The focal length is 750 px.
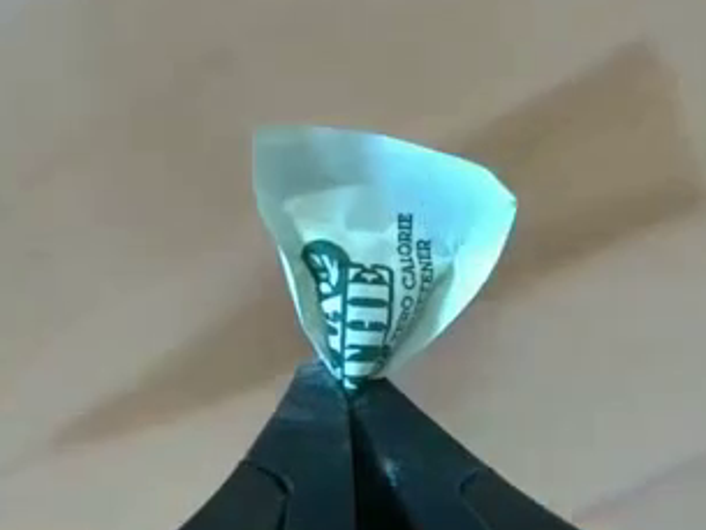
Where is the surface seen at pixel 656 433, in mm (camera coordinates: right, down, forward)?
(54, 30, 140)

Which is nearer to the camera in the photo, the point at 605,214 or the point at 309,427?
the point at 309,427

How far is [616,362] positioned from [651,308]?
0.035 ft

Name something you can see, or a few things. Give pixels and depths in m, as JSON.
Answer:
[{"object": "Stevia sachet", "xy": [380, 271], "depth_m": 0.104}]

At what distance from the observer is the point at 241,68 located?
101mm

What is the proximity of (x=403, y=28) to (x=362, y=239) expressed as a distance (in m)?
0.029

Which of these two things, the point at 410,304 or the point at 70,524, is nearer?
the point at 410,304

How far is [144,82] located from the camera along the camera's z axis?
9.9 cm

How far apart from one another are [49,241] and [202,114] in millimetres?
29

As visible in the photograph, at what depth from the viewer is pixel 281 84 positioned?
103mm

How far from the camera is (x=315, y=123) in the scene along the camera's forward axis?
4.15 inches

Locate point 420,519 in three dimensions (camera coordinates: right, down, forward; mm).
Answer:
(6, 22, 66)

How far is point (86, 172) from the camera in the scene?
102 millimetres

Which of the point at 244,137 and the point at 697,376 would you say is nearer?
the point at 244,137

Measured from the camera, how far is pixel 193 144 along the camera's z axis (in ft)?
0.340

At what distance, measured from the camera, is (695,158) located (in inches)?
4.66

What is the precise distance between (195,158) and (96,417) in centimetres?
4.7

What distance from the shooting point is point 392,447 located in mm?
80
